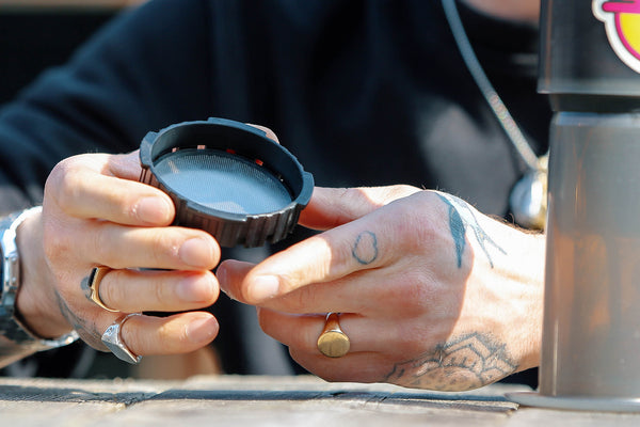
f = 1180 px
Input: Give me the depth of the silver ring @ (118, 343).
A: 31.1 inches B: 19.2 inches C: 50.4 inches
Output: B
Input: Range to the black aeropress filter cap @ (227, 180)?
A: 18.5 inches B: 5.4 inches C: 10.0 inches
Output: A
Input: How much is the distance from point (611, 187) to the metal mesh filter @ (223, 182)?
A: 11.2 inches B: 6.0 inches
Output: B
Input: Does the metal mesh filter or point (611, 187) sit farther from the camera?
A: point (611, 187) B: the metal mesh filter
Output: B
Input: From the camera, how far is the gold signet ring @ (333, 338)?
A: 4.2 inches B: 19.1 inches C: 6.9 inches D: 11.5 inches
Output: B
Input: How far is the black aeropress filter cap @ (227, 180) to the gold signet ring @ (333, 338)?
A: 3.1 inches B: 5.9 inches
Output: A
